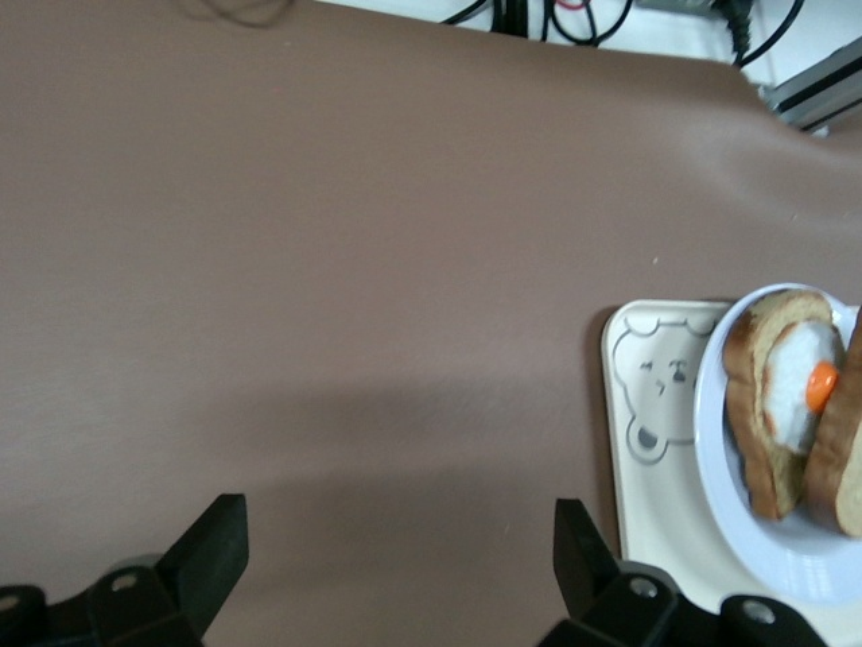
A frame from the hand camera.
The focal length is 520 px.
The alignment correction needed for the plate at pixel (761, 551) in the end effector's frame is 0.231 m right and 0.104 m down.
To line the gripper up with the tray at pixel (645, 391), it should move 0.159 m right and 0.000 m up.
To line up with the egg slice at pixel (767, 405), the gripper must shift right.
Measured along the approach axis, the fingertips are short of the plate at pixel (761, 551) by 0.178 m.
